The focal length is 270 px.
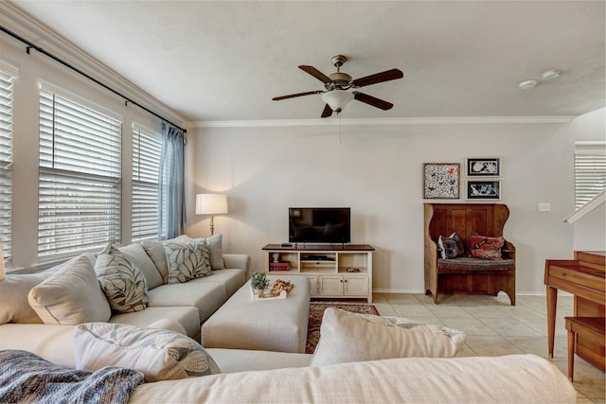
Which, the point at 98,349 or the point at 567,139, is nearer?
the point at 98,349

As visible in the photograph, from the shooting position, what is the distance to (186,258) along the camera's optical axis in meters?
2.87

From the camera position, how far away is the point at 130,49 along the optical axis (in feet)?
7.22

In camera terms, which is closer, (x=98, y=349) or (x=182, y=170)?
(x=98, y=349)

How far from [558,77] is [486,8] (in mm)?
1632

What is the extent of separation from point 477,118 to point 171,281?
14.5 ft

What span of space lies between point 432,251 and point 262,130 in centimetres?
292

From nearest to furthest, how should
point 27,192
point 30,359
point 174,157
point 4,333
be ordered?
point 30,359
point 4,333
point 27,192
point 174,157

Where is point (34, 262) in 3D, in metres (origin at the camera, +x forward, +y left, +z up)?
(2.00, 1.97, -0.44)

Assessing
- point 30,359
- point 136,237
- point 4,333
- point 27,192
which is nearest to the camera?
point 30,359

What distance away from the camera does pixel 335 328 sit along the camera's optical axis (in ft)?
2.51

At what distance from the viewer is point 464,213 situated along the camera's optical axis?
12.5 ft

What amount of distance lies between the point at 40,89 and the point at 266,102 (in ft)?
6.63

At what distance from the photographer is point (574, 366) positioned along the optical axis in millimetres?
2133

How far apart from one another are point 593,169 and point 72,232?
6.31 meters

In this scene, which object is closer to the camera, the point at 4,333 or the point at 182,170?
the point at 4,333

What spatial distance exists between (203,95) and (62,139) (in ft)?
4.59

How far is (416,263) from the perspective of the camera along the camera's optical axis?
154 inches

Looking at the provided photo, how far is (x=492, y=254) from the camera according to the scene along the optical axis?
350 cm

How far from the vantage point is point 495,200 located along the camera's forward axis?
388 cm

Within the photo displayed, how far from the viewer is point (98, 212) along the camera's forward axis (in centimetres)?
261

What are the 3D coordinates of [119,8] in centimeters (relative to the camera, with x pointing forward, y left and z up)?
(174, 116, 123)

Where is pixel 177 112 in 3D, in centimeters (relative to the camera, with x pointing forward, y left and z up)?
(372, 171, 122)
